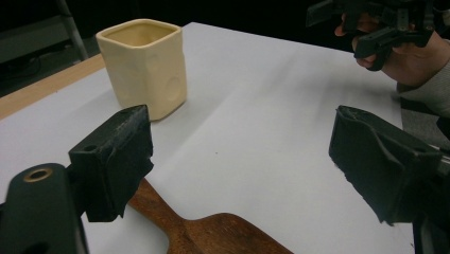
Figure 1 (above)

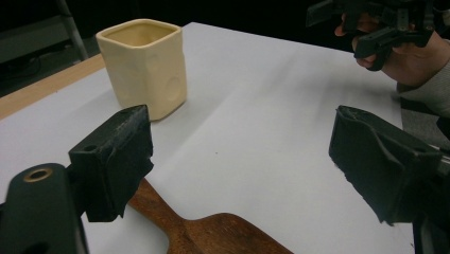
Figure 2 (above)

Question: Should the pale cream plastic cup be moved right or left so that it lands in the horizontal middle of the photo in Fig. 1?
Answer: Right

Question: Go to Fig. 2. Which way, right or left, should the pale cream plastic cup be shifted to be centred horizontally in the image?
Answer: Right

